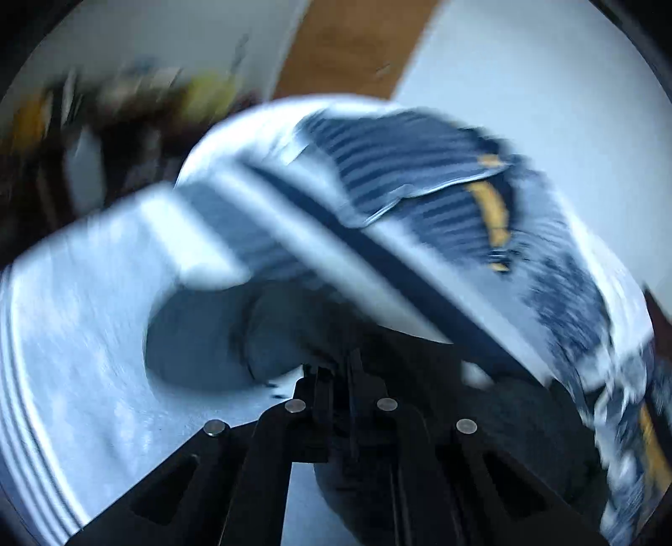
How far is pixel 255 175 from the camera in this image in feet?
1.65

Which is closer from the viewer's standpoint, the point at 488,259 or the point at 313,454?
the point at 313,454

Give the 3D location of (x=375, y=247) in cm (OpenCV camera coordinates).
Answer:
(7.1, -7.5, 45.2)

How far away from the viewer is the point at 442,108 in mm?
1209

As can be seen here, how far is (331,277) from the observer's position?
364 mm

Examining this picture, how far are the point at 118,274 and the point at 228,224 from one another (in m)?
0.19

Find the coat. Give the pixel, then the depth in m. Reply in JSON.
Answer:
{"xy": [294, 336], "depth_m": 0.159}

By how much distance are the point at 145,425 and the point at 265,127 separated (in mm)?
655

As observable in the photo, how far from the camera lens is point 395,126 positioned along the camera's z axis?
0.51 meters

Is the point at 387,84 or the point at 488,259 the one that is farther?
the point at 387,84

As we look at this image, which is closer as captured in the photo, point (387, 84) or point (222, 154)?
point (222, 154)

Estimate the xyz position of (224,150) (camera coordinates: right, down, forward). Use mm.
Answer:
(-270, -340, 526)

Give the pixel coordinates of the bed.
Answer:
(84, 336)

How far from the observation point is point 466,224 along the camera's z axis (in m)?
0.54

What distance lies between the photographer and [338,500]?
4.56 inches

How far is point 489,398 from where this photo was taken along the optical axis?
0.24m

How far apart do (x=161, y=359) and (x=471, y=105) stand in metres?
1.78

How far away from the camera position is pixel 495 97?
98.8cm

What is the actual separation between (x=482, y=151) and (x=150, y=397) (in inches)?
32.50
